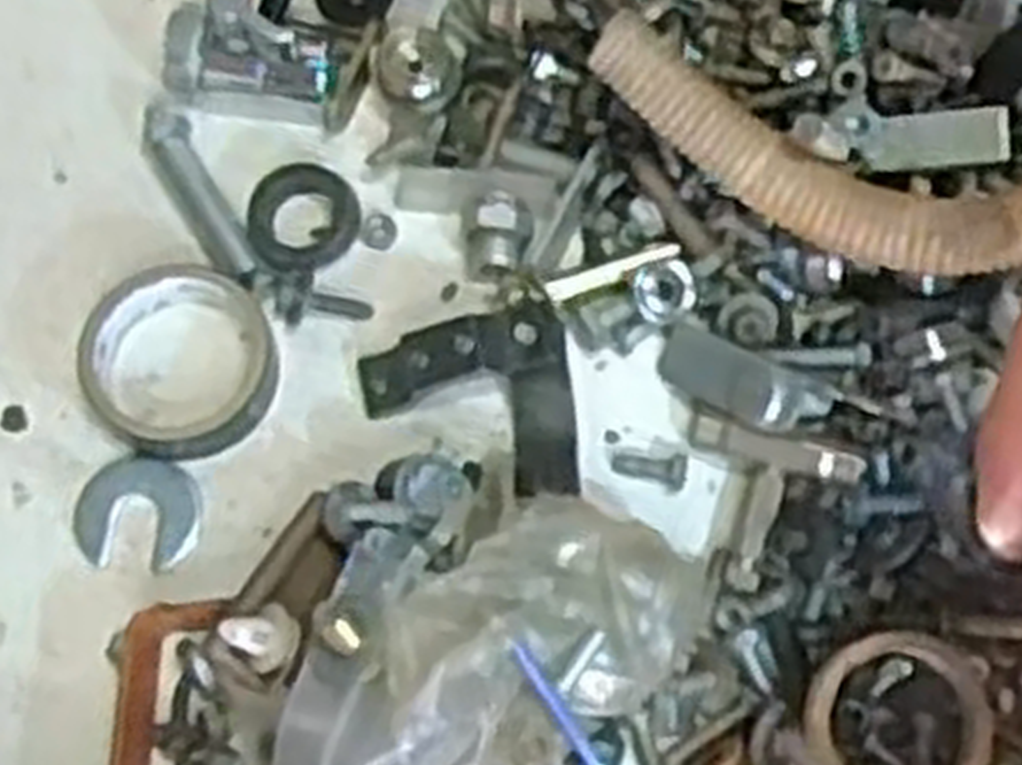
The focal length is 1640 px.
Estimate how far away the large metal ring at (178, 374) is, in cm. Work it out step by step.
Endpoints: (76, 362), (279, 362)
Physical size ~ 5.8 cm
Size in the image = 279 - 76 = 203 px
Distance = focal length * physical size / size in the image = 1640 * 5.8 / 203 = 46.9 cm
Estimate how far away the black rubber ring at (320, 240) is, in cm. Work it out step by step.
Endpoints: (245, 219), (361, 219)
Physical size ~ 3.5 cm
Size in the image = 361 - 245 = 116 px
Distance = focal length * physical size / size in the image = 1640 * 3.5 / 116 = 49.5 cm
